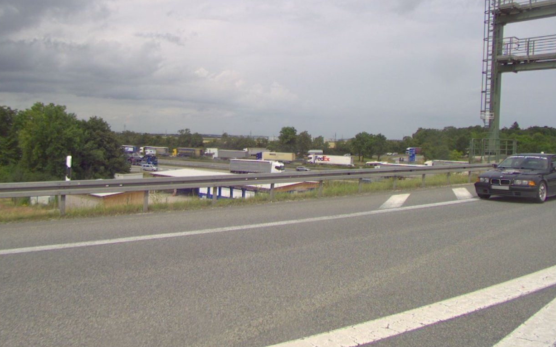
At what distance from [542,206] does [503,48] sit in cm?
1937

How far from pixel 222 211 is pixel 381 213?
354 centimetres

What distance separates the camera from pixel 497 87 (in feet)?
92.1

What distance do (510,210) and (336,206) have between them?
3926 mm

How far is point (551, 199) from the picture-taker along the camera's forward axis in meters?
14.0

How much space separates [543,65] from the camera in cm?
2727

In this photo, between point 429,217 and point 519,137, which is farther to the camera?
point 519,137

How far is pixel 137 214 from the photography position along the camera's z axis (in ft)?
31.9

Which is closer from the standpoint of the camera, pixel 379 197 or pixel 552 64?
pixel 379 197

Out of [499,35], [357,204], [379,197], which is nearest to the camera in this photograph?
[357,204]

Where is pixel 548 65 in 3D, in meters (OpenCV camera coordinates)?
(15.06, -5.97, 27.26)

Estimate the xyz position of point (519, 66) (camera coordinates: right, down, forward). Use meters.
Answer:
(13.93, -6.08, 28.08)

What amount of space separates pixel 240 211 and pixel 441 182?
12330 millimetres

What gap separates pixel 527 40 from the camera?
2747cm

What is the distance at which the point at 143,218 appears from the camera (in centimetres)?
922

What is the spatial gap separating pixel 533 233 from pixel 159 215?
276 inches

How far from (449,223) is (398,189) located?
286 inches

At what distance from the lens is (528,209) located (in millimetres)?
11642

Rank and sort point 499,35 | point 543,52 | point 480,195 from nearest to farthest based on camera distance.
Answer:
point 480,195, point 543,52, point 499,35

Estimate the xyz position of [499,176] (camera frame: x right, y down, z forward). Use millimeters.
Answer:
(6259, 40, 13873)

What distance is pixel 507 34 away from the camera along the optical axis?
2733cm

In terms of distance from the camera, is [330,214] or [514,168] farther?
[514,168]

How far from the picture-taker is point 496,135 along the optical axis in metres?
28.9
